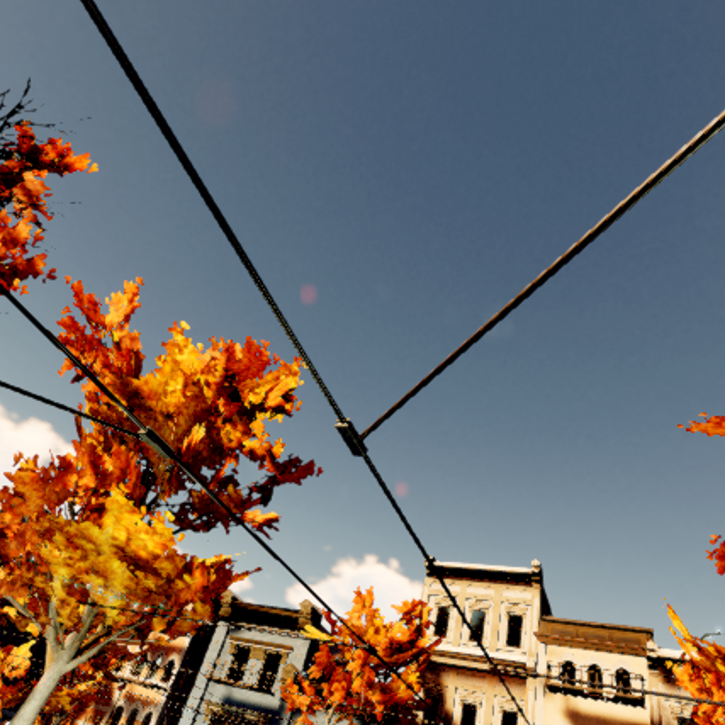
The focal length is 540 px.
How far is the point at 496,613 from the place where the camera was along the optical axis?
23.0 meters

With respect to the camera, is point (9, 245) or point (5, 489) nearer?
point (9, 245)

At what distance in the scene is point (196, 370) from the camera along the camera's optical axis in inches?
323

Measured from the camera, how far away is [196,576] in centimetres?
708

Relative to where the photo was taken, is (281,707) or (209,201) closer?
(209,201)

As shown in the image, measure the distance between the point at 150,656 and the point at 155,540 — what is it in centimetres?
2646

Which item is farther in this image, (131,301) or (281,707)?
(281,707)

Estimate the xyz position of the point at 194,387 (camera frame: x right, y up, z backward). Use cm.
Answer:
(-258, -44, -830)

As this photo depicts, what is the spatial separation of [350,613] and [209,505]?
52.3 feet

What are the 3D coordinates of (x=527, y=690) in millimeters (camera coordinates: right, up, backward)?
(6507, -13056, -20492)

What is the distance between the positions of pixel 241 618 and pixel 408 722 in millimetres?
11148

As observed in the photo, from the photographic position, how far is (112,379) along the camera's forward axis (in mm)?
8339

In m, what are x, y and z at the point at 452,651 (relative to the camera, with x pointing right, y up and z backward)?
(3.84, -12.46, -22.31)

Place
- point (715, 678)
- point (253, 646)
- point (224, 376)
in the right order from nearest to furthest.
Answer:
1. point (224, 376)
2. point (715, 678)
3. point (253, 646)

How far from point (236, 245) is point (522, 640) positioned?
24.6 m

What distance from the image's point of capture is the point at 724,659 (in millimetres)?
13884

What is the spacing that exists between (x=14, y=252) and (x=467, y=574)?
23346mm

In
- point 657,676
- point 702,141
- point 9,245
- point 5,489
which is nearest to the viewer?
point 702,141

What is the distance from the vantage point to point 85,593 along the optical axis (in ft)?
24.4

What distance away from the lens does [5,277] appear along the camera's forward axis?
250 inches

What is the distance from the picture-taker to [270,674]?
81.2 feet

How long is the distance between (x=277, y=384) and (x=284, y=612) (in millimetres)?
20126

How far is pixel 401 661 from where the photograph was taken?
19383mm
